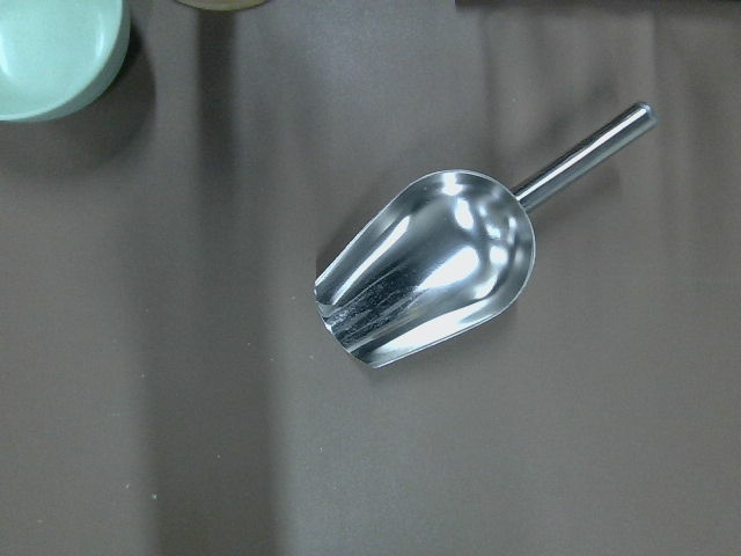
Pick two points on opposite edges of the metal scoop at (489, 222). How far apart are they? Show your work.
Physical span ≈ 8.3 cm
Opposite edges: (467, 171), (521, 291)
Span in pixels = √((521 - 467)² + (291 - 171)²) = 132 px
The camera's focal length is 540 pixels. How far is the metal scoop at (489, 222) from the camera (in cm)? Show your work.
Distance from the camera = focal length · physical span / span in pixels = 540 · 8.3 / 132 = 34.0 cm
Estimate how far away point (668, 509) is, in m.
0.382
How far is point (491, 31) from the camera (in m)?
0.373
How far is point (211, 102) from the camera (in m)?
0.367
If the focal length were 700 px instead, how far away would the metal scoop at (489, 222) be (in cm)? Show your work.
Distance from the camera = focal length · physical span / span in pixels = 700 · 8.3 / 132 = 44.0 cm
